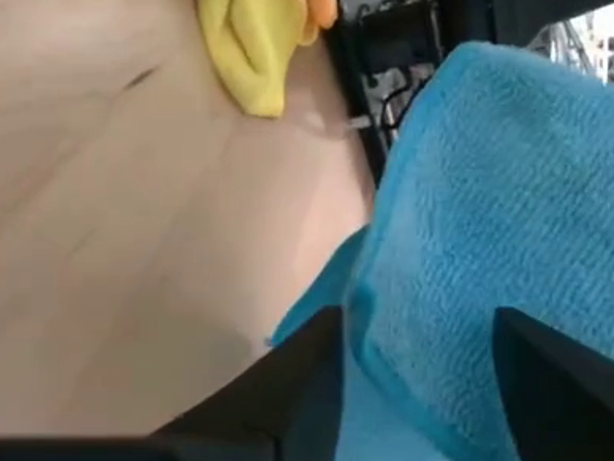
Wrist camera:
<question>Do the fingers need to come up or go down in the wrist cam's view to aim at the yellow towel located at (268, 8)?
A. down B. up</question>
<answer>B</answer>
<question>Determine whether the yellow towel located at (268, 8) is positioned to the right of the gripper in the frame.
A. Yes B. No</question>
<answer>B</answer>
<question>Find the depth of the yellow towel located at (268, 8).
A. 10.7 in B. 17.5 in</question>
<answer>A</answer>
